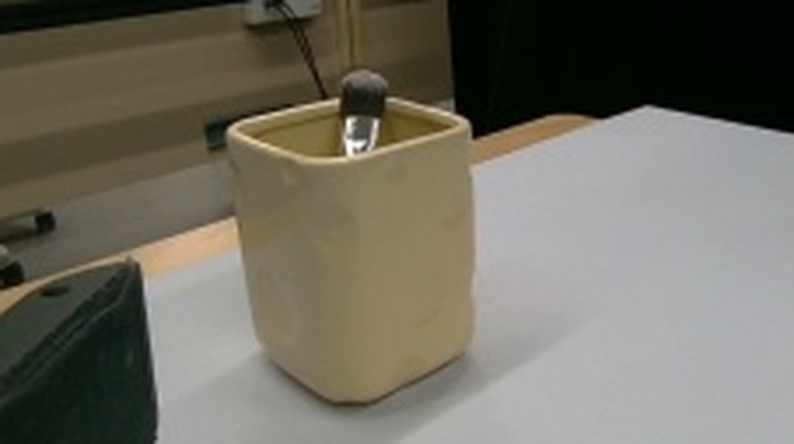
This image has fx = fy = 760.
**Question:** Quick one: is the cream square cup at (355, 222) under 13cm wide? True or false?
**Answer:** True

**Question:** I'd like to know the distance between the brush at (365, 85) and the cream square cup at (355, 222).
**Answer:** Approx. 8.9cm

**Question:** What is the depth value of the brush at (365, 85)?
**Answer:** Approx. 34.0cm

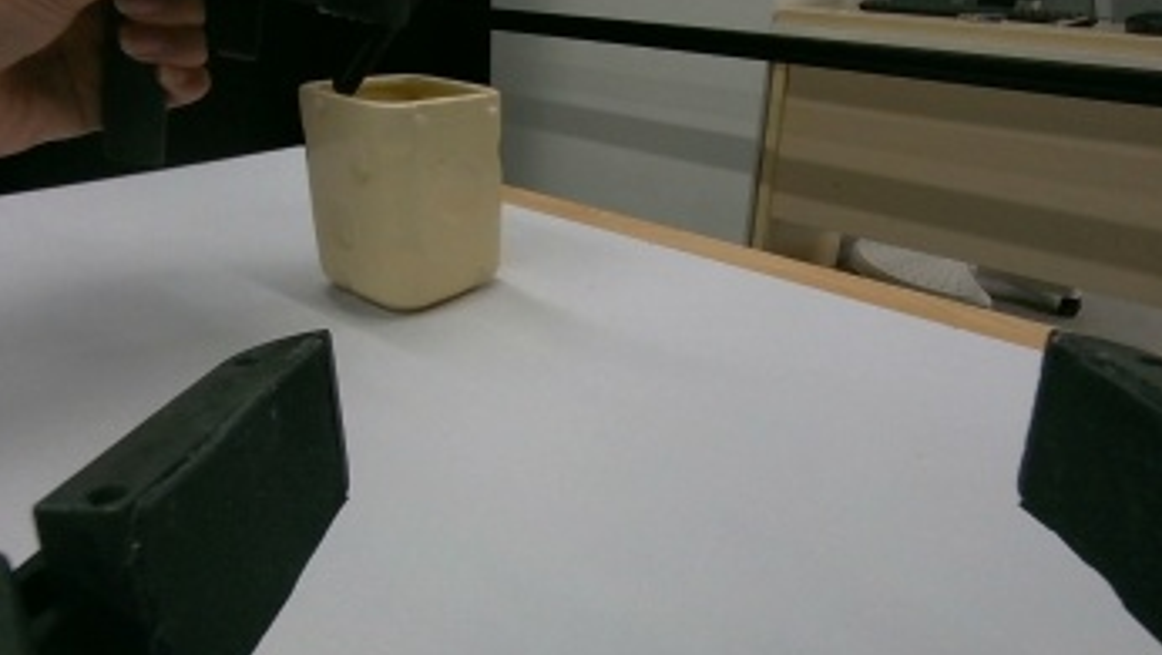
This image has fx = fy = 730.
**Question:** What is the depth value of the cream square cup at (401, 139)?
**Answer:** Approx. 34.1cm

